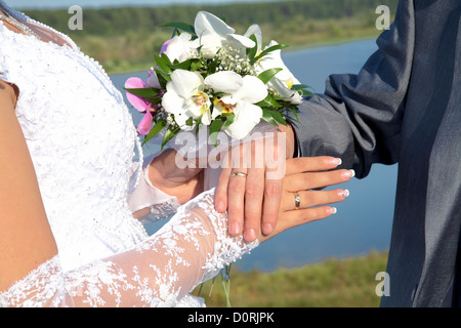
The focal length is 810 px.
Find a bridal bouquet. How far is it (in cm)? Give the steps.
Pixel: (215, 83)
Opposite edges: (125, 89), (303, 85)
Apparent size = √((303 − 125)² + (89 − 85)²) = 178 px
Real size ≈ 24.0 cm
Depth = focal length × real size ÷ apparent size = 810 × 24.0 ÷ 178 = 109.2 cm
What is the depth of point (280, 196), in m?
1.090
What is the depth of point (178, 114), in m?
1.084
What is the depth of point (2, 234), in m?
0.941
